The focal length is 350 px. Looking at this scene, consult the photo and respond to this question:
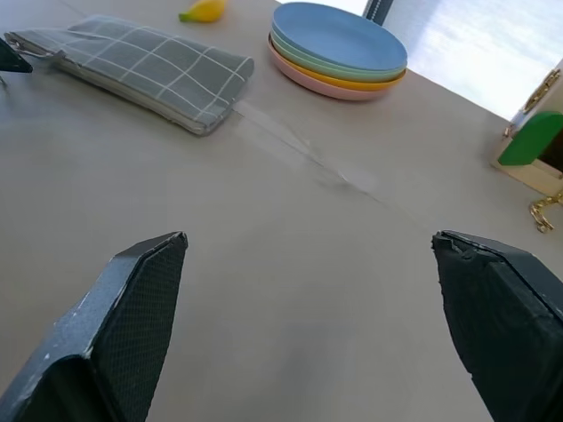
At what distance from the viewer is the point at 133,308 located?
67 millimetres

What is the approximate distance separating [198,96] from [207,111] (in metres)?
0.02

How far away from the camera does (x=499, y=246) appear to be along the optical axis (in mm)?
78

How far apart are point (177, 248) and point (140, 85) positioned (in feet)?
0.92

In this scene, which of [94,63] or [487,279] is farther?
[94,63]

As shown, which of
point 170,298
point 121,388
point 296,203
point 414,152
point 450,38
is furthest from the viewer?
point 450,38

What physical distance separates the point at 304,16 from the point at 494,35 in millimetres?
445

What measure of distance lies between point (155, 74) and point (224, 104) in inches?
2.86

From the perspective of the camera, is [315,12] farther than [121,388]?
Yes

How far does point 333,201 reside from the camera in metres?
0.32

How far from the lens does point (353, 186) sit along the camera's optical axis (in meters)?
0.34

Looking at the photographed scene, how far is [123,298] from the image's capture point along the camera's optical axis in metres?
0.06

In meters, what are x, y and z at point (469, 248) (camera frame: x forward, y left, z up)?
(0.082, -0.044, -0.009)

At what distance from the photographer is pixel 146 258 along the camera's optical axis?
0.08 m

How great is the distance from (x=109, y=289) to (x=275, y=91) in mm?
400

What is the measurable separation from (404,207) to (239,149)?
6.55 inches

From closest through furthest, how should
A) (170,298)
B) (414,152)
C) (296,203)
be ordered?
(170,298), (296,203), (414,152)

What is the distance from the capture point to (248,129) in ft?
1.18

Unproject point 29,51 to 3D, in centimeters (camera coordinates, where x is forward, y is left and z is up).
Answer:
(33.8, 24.7, 15.7)

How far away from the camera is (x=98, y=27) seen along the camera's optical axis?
38.0cm

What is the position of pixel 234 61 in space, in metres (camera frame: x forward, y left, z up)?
(0.380, 0.051, 0.163)

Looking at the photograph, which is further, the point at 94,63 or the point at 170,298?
the point at 94,63

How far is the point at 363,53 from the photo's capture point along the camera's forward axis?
50.1 centimetres
